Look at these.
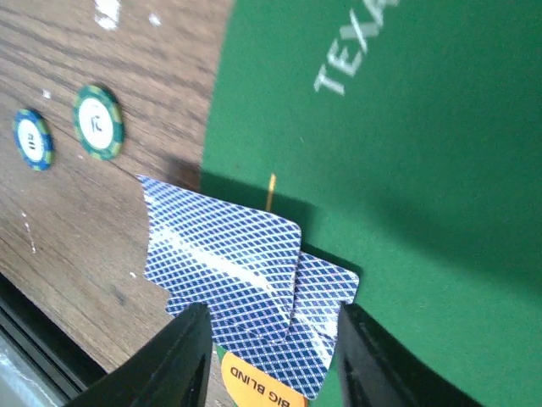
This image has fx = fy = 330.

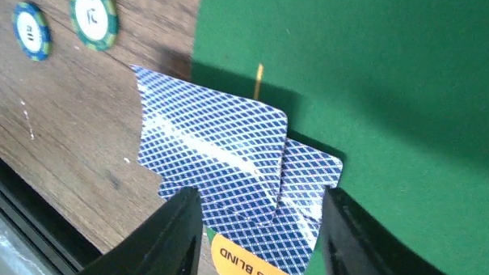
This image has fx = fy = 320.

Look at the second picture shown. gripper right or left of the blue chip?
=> right
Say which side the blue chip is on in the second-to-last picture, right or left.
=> left
